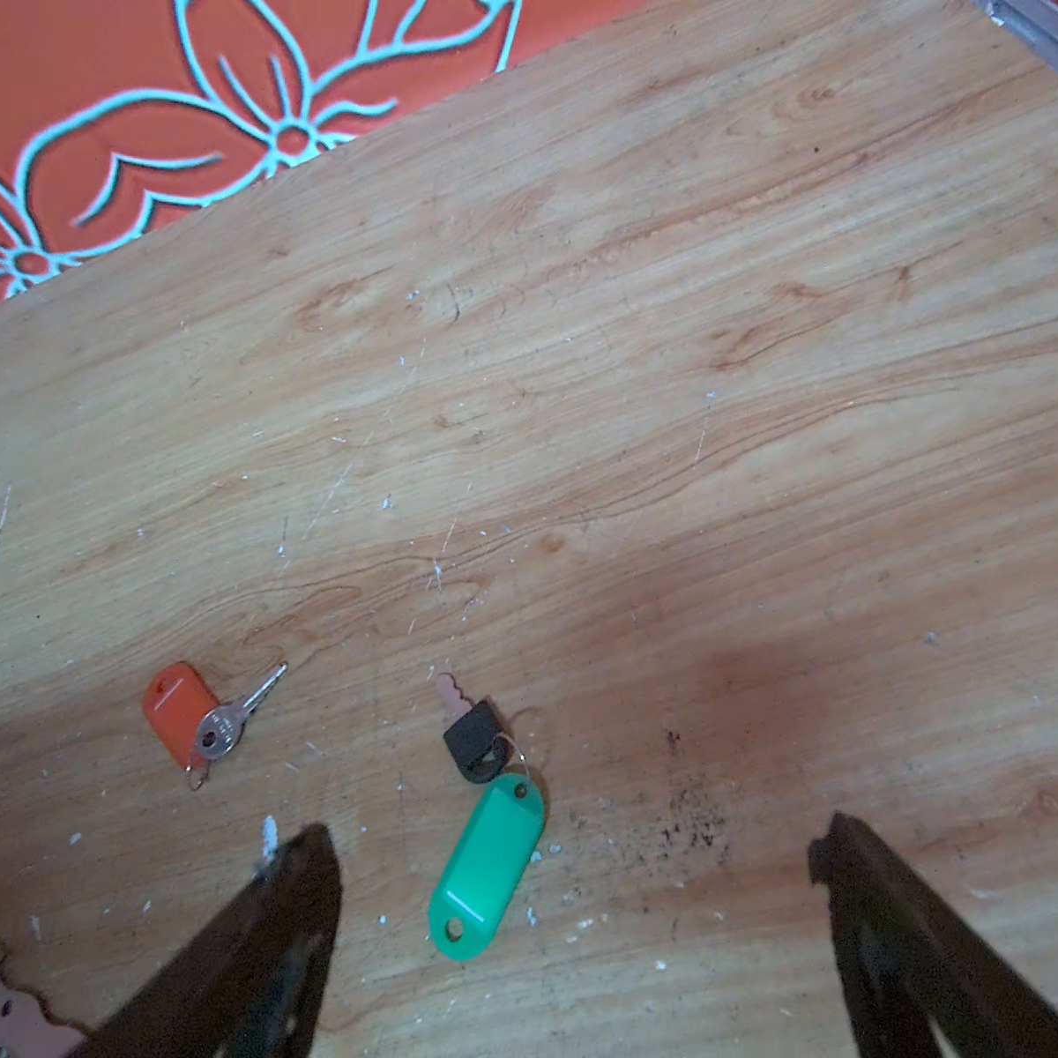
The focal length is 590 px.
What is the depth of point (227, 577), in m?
0.262
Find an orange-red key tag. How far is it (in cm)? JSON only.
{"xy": [200, 729], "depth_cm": 22.4}
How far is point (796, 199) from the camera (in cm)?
27.5
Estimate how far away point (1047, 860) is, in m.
0.146
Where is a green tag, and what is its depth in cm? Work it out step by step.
Location: (500, 839)
Edge pixels: (455, 851), (518, 881)
Size in the image = √((518 − 455)² + (881 − 851)²) = 70 px
Actual size ≈ 2.1 cm
Distance from the camera = focal length × actual size ÷ size in the image = 590 × 2.1 ÷ 70 = 17.7 cm
